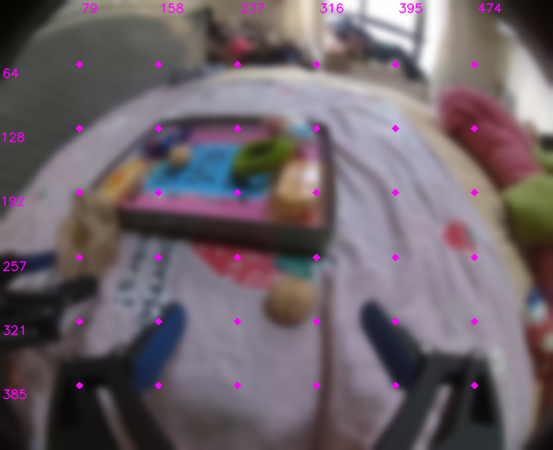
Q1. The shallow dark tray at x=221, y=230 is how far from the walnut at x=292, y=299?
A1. approximately 0.083 metres

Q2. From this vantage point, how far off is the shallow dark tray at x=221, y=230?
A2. approximately 0.171 metres

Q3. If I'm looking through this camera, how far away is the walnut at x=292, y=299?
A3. approximately 0.128 metres

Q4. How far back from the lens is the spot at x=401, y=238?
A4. approximately 0.184 metres

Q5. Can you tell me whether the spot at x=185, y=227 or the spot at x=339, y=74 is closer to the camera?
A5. the spot at x=185, y=227

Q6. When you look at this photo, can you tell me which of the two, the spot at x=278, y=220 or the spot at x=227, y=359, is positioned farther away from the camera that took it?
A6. the spot at x=278, y=220

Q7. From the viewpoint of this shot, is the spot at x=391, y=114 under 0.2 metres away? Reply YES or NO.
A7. NO

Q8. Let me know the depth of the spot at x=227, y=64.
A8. approximately 1.139 metres

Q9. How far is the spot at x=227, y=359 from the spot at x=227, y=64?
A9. approximately 1.756 metres

